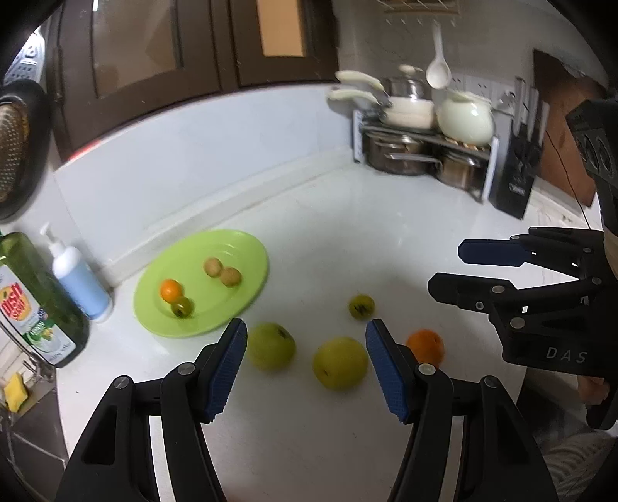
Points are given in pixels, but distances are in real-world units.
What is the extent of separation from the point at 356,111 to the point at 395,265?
48.7 cm

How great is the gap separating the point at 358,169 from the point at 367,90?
0.801 ft

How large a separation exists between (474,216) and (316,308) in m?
0.406

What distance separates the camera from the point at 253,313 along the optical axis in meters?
0.286

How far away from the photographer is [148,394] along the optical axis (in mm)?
61

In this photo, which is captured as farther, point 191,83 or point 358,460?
point 191,83

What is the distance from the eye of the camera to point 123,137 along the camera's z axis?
263 millimetres

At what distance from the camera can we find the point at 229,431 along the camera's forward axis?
17.5 centimetres

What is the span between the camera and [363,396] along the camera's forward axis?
196 mm

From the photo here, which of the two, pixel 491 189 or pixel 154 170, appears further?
pixel 491 189

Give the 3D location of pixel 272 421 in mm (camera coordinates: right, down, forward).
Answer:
(-31, 148, 185)

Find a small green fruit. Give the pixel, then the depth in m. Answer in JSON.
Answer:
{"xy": [182, 308], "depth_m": 0.268}

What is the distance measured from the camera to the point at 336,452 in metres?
0.156

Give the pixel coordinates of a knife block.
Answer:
(518, 185)

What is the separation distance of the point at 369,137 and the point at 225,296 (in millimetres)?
559

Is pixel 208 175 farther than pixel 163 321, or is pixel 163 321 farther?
pixel 208 175

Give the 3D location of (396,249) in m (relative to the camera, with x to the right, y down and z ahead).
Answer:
(0.142, -0.020, 0.355)

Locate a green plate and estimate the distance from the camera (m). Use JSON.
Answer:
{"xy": [247, 251], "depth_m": 0.361}

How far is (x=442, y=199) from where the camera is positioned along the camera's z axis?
1.564ft

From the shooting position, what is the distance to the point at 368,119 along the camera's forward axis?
23.07 inches
